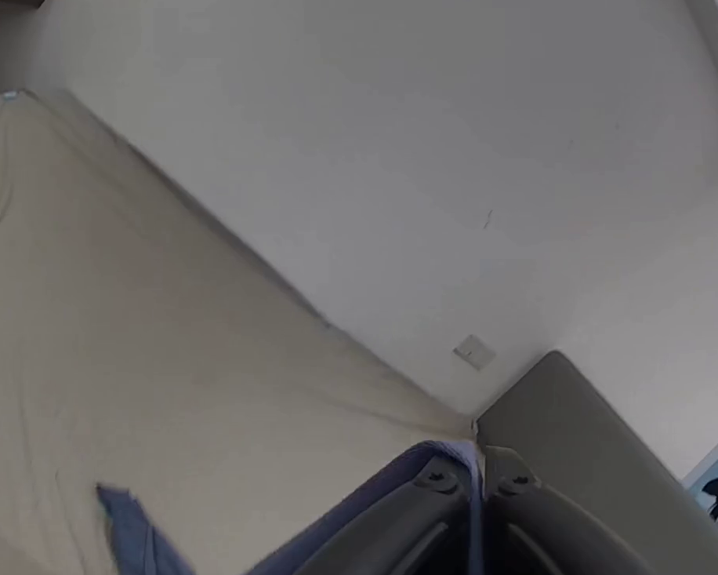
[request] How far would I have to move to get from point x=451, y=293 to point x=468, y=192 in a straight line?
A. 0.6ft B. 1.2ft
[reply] B
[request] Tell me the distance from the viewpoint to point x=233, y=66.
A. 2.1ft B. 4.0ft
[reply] B
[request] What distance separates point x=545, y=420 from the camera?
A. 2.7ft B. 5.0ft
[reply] B
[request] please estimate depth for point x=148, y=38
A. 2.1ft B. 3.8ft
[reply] B
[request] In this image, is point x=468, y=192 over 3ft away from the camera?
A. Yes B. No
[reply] A
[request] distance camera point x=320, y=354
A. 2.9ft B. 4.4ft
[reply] B
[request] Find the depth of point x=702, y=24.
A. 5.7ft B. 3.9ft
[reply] B
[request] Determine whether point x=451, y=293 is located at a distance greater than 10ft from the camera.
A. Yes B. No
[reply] B
